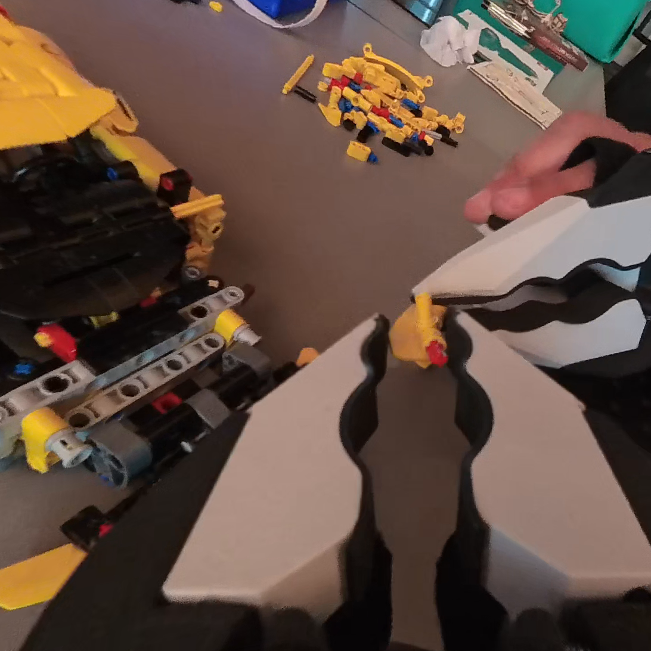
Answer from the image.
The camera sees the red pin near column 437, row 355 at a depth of 12.8 centimetres.
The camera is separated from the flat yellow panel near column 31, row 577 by 13.4 centimetres.
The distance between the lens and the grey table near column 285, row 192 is 29.5 centimetres.
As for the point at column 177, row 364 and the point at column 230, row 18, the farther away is the point at column 230, row 18.
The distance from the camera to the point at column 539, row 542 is 6.2 centimetres.
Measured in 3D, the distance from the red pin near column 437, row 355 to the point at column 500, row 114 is 52.0 centimetres.
